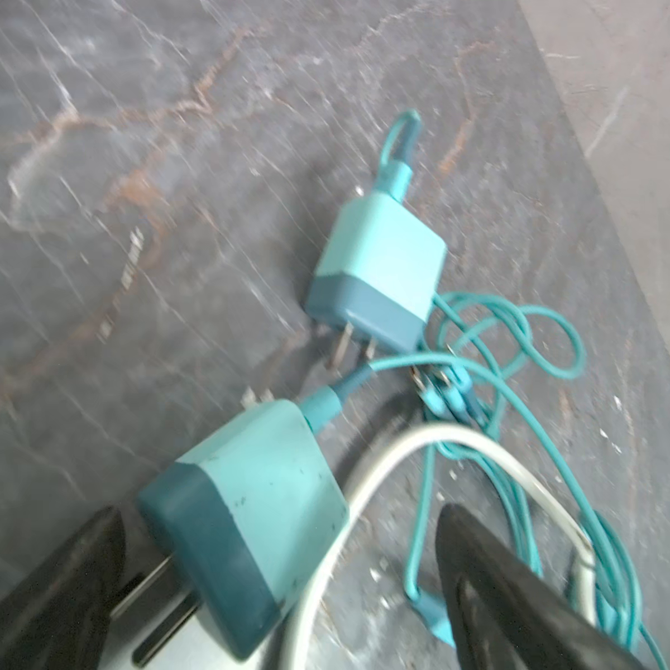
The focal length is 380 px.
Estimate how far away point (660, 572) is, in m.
0.275
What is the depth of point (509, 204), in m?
0.272
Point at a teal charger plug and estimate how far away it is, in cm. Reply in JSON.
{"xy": [379, 266], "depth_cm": 13.3}
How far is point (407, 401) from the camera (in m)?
0.168
